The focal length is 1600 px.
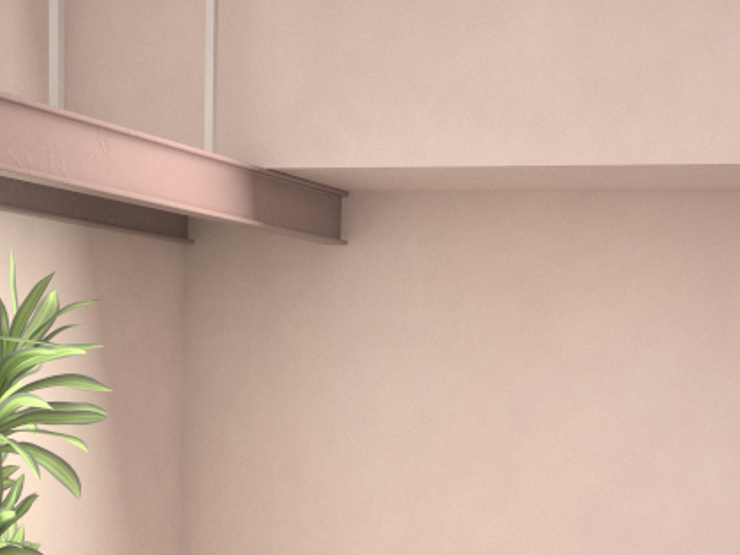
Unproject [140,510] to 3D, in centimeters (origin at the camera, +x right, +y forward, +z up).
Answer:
(-92, 647, -93)

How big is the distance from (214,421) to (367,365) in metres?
0.73

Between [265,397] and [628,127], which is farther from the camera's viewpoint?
[265,397]

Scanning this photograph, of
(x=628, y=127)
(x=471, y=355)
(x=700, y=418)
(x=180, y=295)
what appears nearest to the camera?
(x=628, y=127)

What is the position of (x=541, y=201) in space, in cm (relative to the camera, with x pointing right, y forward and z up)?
(66, 620, 28)

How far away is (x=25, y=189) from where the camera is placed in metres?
5.84

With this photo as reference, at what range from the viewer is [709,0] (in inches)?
208

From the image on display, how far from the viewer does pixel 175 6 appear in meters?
6.10

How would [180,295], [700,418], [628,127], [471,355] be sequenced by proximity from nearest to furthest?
[628,127] → [700,418] → [471,355] → [180,295]

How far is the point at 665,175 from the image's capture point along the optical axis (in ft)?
18.3

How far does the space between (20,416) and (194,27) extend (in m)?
1.90

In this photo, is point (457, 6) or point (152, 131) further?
point (152, 131)

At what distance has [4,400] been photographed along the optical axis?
15.0ft

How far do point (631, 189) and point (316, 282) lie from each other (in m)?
1.35

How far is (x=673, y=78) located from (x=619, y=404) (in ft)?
4.28

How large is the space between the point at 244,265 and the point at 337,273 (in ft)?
1.38

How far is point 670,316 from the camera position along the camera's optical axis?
5.96 metres

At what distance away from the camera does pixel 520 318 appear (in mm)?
6198

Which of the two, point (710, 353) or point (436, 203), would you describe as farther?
point (436, 203)

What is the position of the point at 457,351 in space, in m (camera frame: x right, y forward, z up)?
(0.34, 6.30, -0.29)

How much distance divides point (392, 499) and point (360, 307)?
2.54 ft

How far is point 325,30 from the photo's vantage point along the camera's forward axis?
19.2 feet

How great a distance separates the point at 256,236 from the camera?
21.9ft
